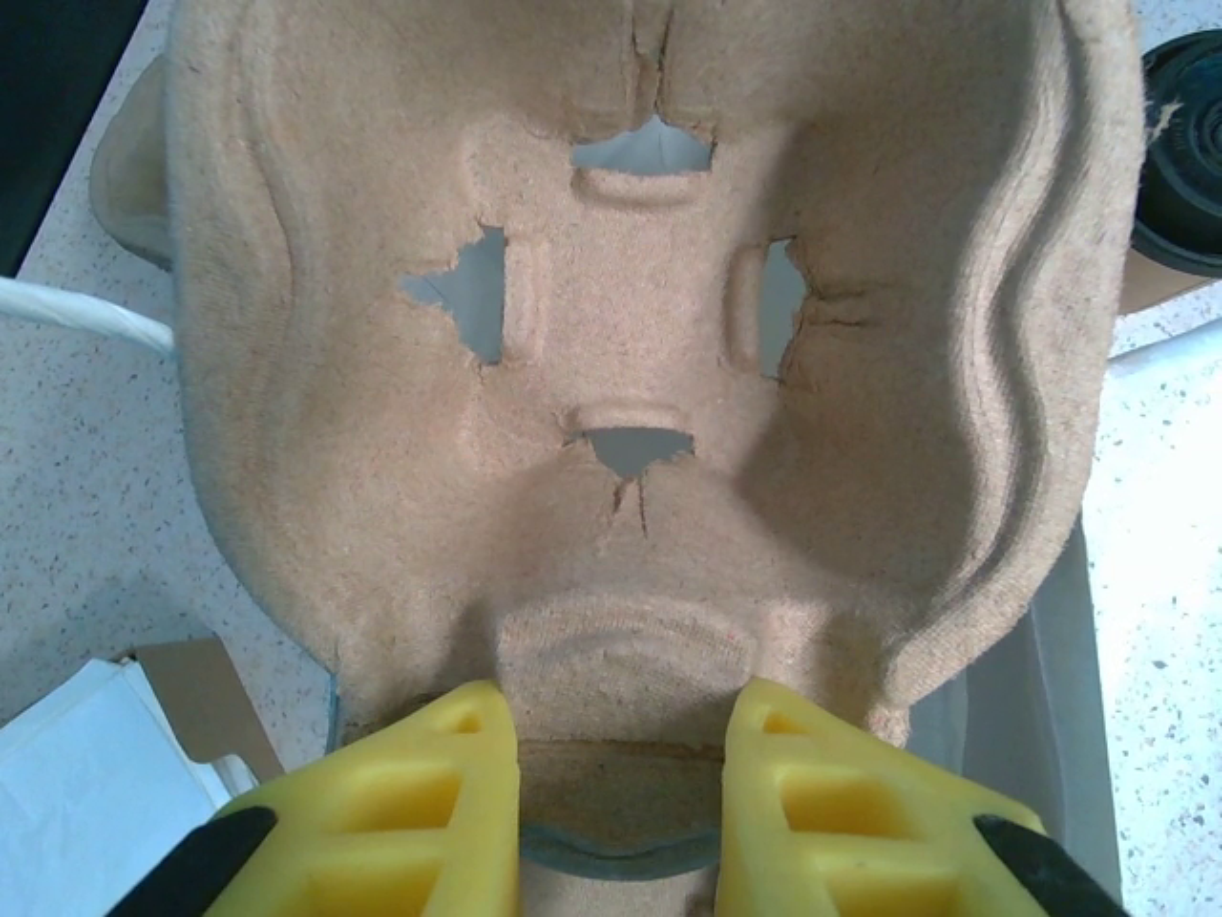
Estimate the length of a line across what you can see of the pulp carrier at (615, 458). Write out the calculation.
Real size ≈ 10.0 cm
Edges: (189, 458), (1091, 458)
Size in the image = 1091 - 189 = 902 px
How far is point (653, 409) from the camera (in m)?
0.112
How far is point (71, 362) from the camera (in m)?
0.426
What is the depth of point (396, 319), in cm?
9.6
